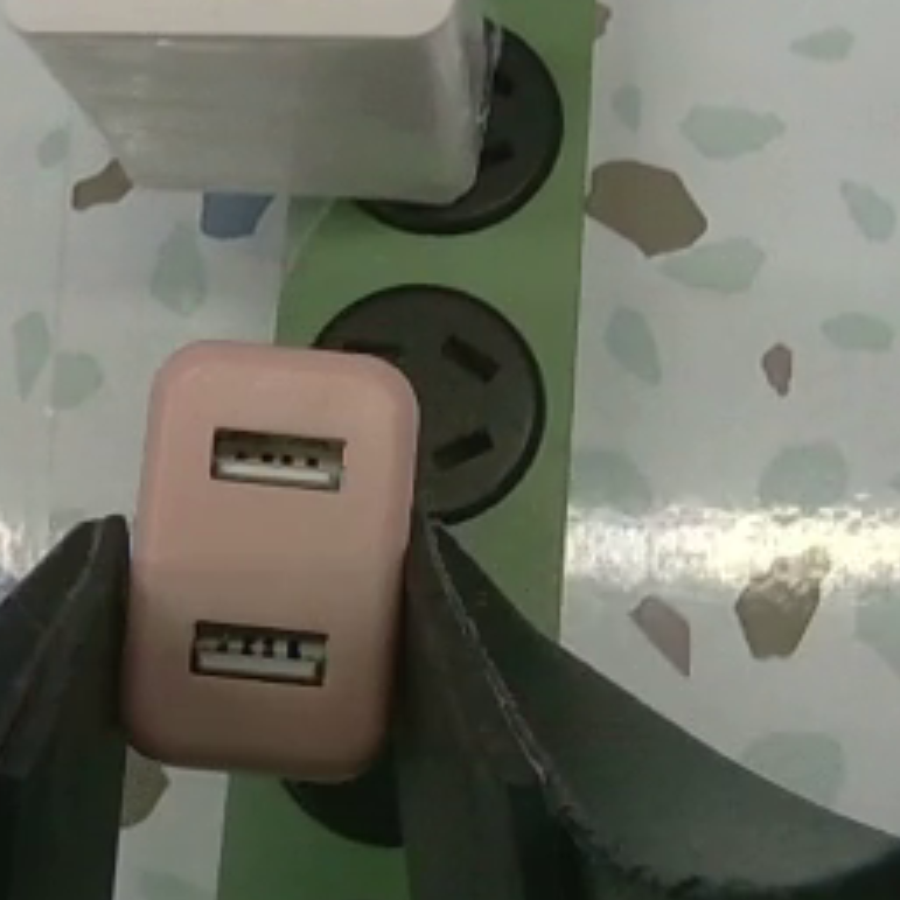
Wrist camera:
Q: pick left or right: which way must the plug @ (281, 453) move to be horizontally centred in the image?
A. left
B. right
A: B. right
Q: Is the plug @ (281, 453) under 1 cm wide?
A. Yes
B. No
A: B. No
